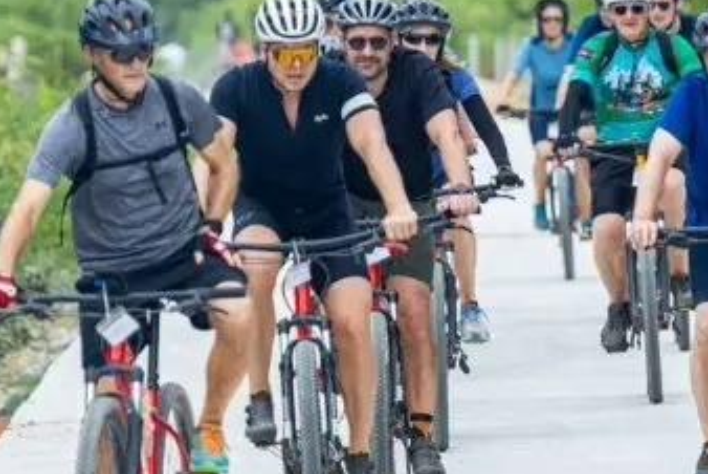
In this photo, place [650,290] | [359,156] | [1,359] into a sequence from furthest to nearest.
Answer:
[1,359], [650,290], [359,156]

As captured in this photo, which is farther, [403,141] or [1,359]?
[1,359]

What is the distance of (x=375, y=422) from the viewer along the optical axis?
13463 millimetres

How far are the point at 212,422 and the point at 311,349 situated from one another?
53cm

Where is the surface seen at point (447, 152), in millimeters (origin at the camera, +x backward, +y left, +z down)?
(-14446, -346, -315)

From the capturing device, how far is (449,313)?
17.4 meters

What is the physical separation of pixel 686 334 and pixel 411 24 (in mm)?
2208

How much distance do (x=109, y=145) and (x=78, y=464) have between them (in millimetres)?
1297

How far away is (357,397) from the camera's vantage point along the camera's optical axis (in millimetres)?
13072

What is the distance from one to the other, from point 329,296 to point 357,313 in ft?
0.35

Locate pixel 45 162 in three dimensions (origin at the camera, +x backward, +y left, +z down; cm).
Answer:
(-1140, 90, -22)

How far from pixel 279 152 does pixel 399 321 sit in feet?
3.82

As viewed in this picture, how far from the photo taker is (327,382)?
42.1 feet

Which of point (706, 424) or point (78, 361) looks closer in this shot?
point (706, 424)

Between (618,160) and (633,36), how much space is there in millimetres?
621

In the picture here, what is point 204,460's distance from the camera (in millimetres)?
11848

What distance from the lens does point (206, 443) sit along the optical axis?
12.6 m

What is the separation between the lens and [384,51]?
14812mm

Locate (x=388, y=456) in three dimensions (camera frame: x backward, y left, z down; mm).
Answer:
(-13598, -121, 764)

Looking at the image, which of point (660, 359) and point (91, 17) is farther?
point (660, 359)

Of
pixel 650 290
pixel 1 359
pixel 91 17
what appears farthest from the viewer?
pixel 1 359

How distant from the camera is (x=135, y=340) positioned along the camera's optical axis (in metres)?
11.3

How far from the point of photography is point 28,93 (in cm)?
4510
